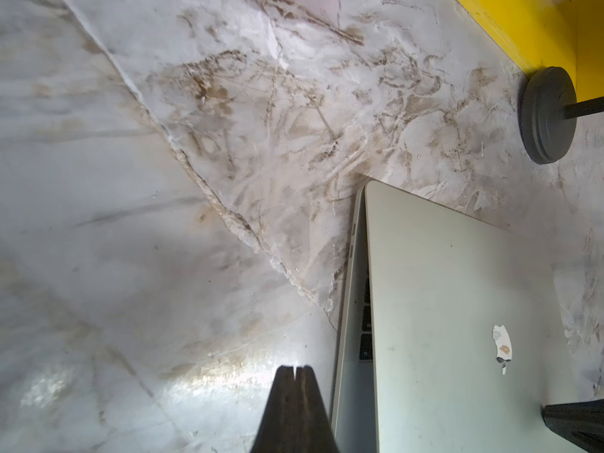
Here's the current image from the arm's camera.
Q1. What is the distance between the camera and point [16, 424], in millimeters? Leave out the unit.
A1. 98

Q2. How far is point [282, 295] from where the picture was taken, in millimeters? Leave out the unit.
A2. 158

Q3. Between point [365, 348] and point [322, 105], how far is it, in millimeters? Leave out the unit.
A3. 163

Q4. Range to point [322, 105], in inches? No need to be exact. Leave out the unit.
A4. 7

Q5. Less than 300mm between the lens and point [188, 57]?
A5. yes

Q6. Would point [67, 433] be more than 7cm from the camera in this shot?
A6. yes

